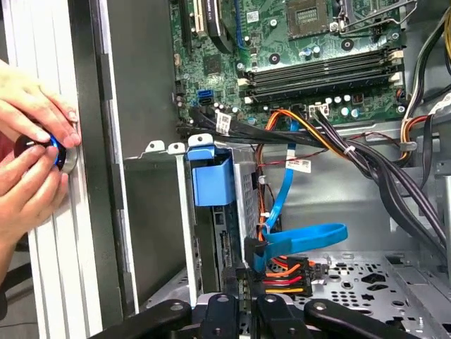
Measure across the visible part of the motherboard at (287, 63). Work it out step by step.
Physical size ≈ 24.3 cm
Opposite edges: (175, 63), (403, 63)
Size in pixels = 403 - 175 = 228 px
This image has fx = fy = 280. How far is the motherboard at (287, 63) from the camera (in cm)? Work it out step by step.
Distance = focal length · physical size / size in pixels = 280 · 24.3 / 228 = 29.8 cm
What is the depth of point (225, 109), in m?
0.323
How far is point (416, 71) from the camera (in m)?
0.267
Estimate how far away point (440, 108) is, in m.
0.205
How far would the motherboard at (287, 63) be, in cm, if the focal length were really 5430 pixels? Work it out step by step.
Distance = focal length · physical size / size in pixels = 5430 · 24.3 / 228 = 578.7 cm
